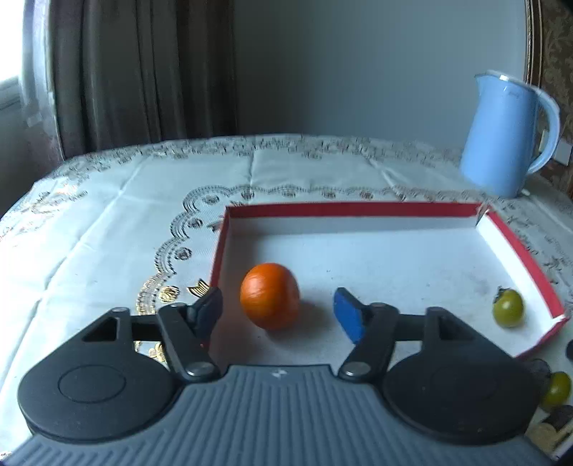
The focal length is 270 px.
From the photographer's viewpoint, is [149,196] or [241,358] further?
[149,196]

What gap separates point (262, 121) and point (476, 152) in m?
0.980

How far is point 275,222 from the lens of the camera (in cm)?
26.3

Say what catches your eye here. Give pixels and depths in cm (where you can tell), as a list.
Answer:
- orange (270,296): 15.9 cm
- small green tomato (508,307)
- red-walled box (358,210): 26.5 cm

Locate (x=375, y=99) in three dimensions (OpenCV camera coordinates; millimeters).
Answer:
(403, -539, 980)

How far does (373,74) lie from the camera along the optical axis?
921 millimetres

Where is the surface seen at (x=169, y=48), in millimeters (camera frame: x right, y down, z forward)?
(-367, -601, 690)

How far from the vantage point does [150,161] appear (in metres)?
0.438

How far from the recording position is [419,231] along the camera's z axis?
10.78 inches

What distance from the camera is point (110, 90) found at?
0.559 meters

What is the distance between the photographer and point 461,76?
77.2 cm

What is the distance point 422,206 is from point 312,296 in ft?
0.548

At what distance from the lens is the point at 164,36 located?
25.57 inches

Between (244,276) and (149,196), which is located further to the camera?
(149,196)

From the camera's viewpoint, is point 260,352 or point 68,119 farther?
point 68,119

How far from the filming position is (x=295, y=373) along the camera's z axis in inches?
2.34

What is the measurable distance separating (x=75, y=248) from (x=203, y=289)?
178 mm

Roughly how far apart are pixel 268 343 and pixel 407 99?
1.119 m
